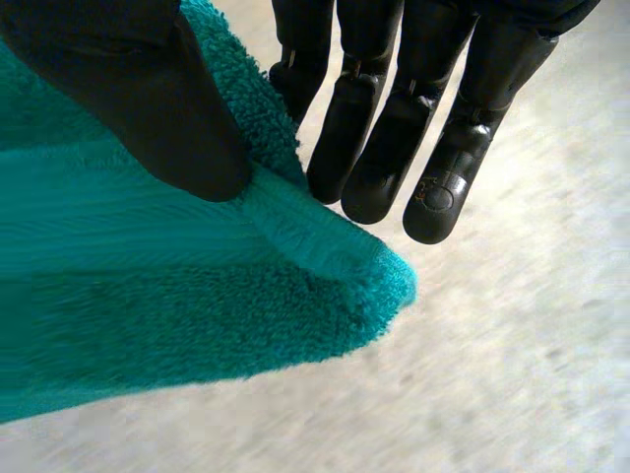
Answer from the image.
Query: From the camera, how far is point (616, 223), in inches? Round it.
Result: Around 30 in.
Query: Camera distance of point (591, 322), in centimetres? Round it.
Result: Its depth is about 66 cm.
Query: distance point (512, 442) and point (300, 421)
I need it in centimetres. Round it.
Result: Approximately 32 cm.
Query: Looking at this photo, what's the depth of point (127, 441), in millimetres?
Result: About 458 mm.
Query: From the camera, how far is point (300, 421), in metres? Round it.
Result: 0.51 m from the camera.
